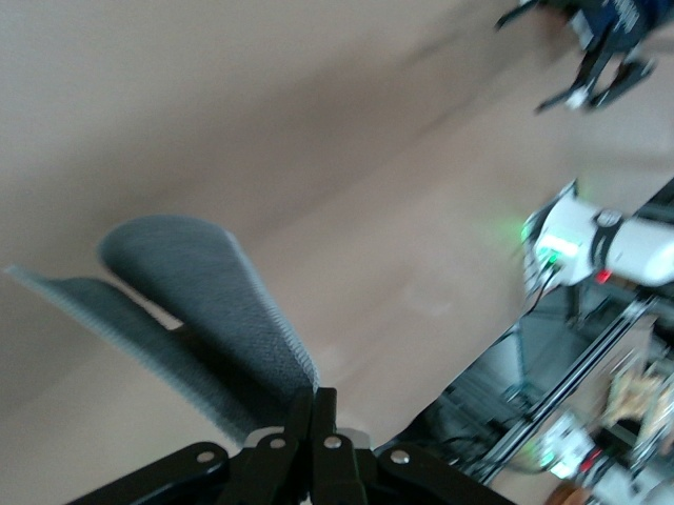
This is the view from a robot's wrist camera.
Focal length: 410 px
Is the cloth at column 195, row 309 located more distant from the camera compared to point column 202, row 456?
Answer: Yep
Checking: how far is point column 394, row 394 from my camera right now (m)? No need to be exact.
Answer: 0.84 meters
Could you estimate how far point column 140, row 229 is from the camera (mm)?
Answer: 261 millimeters
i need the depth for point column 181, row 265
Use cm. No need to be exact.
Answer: 23 centimeters
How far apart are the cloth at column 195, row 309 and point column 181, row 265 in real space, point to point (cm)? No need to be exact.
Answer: 3 centimeters
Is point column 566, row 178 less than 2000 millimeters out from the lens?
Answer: Yep
